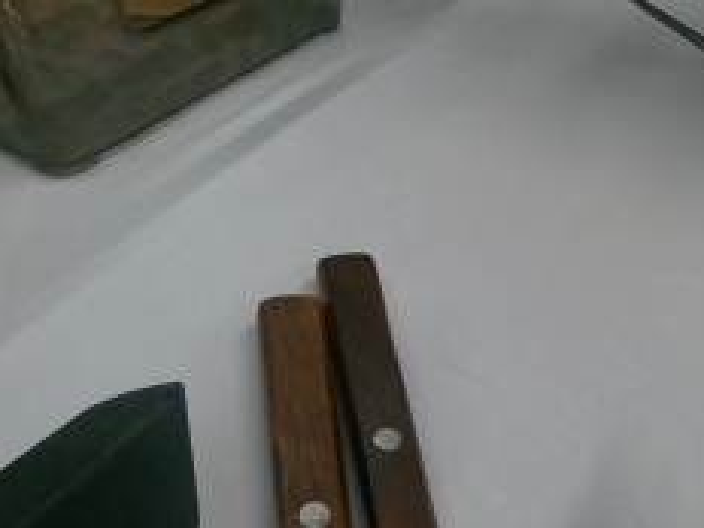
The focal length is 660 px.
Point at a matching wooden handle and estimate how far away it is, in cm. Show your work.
Pixel: (314, 520)
Edge pixels: (280, 513), (346, 504)
Size in pixels = sqrt((346 - 280)^2 + (513 - 504)^2) = 67 px
Physical size ≈ 1.3 cm
Distance from the camera = focal length * physical size / size in pixels = 660 * 1.3 / 67 = 12.8 cm
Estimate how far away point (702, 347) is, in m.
0.188
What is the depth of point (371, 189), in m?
0.214
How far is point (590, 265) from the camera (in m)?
0.204
